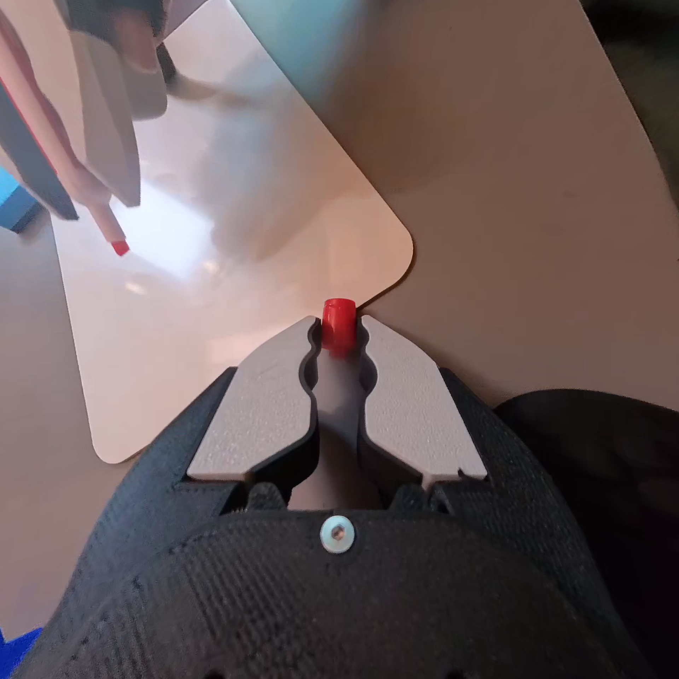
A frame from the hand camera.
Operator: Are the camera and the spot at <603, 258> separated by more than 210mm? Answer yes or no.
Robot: No.
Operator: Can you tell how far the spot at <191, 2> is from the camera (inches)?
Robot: That's 10.3in.
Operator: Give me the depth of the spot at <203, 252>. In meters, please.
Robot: 0.191m from the camera.
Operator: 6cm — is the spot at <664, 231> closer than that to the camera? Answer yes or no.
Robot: No.
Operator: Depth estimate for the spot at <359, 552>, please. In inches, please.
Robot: Maybe 1.9in.
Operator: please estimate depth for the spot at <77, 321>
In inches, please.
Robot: The spot at <77, 321> sits about 8.5in away.
